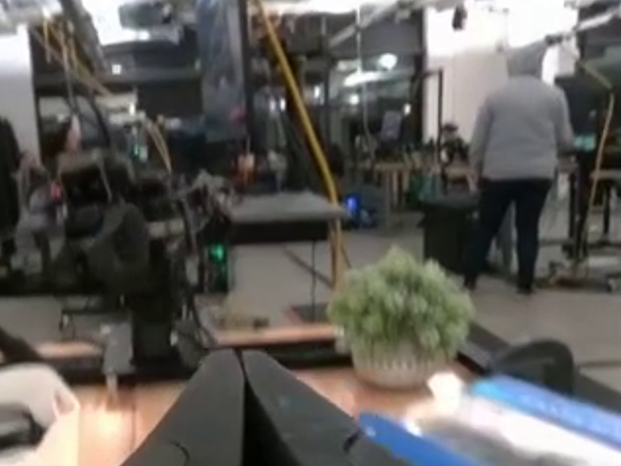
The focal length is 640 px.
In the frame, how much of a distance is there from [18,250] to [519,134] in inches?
142.02

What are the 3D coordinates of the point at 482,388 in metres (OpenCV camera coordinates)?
(0.133, 0.125, 0.535)

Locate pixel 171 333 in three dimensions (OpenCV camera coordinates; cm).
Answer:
(-16.5, 11.9, 73.5)

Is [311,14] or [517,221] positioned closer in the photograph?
[517,221]

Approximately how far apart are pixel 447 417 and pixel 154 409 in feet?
1.017

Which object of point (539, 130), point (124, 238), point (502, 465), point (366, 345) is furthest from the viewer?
point (539, 130)

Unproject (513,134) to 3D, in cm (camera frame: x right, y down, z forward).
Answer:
(110.2, -54.2, 386.1)

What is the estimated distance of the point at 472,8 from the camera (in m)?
5.444

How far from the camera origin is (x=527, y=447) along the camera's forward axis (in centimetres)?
44.2

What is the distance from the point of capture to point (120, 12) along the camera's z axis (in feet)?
16.119

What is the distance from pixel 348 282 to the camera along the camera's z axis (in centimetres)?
71.8

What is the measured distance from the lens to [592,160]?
4359 millimetres

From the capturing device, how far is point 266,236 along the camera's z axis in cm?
119.5

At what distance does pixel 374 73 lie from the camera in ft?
17.800

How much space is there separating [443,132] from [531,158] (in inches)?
64.76

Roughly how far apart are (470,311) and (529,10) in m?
5.288

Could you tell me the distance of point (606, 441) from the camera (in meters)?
0.452

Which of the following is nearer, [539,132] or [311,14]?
[539,132]

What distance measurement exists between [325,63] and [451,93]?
3.490ft

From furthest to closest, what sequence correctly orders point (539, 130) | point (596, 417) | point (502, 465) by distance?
point (539, 130) > point (596, 417) > point (502, 465)

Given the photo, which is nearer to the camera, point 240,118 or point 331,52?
point 240,118

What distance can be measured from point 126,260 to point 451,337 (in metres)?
0.333

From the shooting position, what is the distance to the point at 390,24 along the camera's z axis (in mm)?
5399
